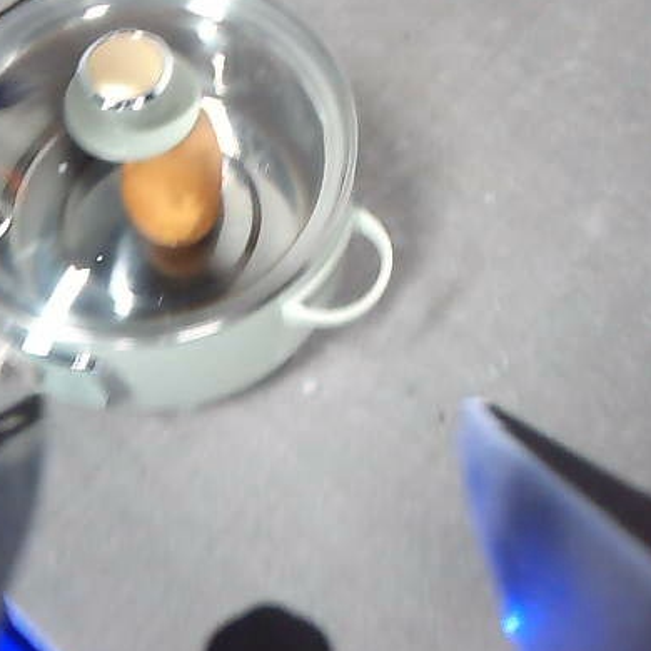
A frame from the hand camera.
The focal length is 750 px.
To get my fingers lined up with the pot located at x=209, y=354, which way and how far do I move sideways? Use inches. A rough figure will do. Roughly 1 in left for the pot located at x=209, y=354.
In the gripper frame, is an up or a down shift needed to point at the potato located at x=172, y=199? In the gripper's frame, the vertical direction toward the potato located at x=172, y=199 is down.
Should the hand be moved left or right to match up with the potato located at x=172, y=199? My answer: left.
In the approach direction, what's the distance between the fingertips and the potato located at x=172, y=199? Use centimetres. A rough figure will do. The potato located at x=172, y=199 is 31 cm ahead.
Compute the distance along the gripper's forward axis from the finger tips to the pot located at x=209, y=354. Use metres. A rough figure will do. 0.24 m from the fingertips.
